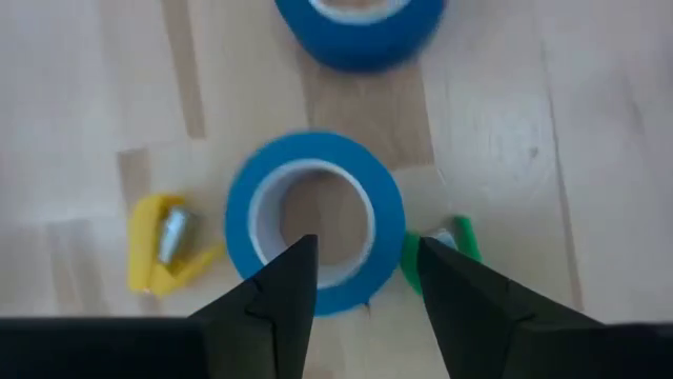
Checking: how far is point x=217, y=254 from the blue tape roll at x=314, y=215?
~4.3 cm
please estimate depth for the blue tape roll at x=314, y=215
~13.6 cm
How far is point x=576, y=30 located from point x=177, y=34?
~15.4 cm
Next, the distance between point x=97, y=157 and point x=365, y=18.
~13.1 cm
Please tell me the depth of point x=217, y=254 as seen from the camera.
~13.9 cm
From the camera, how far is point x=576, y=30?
~11.9 cm
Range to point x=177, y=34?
~14.4 cm
